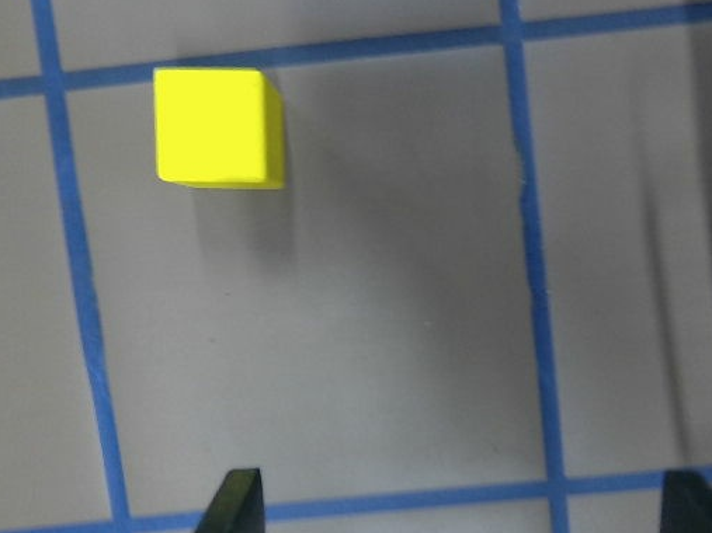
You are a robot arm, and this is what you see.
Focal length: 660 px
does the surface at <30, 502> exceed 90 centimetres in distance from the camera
no
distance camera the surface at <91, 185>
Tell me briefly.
From the lens, the surface at <91, 185> is about 35.5 centimetres away.
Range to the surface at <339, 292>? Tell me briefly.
The surface at <339, 292> has a depth from the camera of 35.3 centimetres.
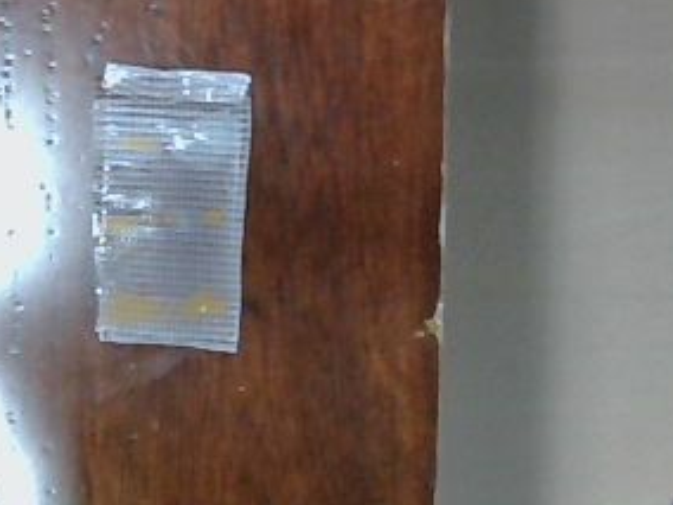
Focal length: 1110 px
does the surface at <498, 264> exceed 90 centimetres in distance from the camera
no
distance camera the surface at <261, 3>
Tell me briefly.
From the lens, the surface at <261, 3> is about 23.4 centimetres away.
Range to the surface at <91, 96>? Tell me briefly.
The surface at <91, 96> has a depth from the camera of 23.8 centimetres.
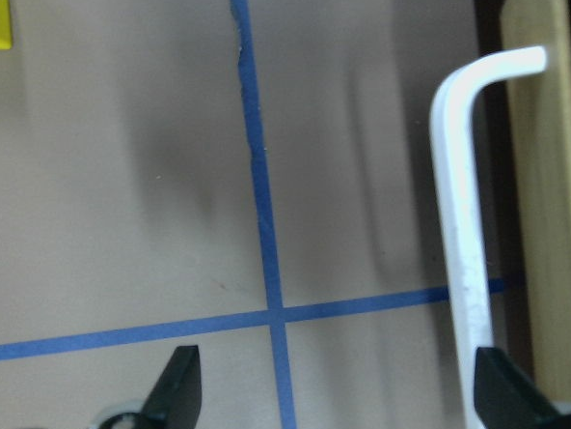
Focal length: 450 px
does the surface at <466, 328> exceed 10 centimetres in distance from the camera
yes
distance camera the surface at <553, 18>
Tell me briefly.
From the lens, the surface at <553, 18> is about 16.1 centimetres away.
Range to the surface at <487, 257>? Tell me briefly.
The surface at <487, 257> has a depth from the camera of 30.5 centimetres.
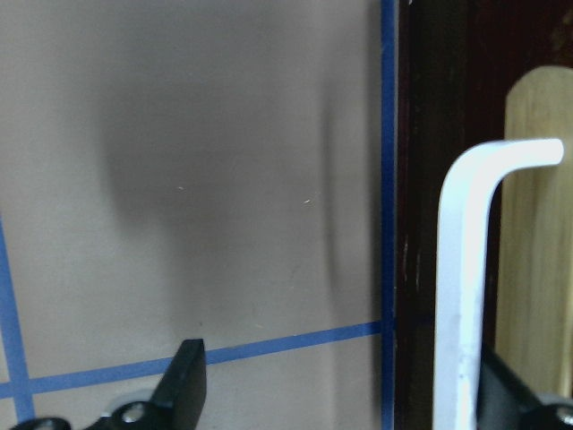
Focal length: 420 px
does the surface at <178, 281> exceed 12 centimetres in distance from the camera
yes
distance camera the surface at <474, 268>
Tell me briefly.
From the lens, the surface at <474, 268> is about 13.0 centimetres away.
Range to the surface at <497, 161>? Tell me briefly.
The surface at <497, 161> has a depth from the camera of 13.4 centimetres.
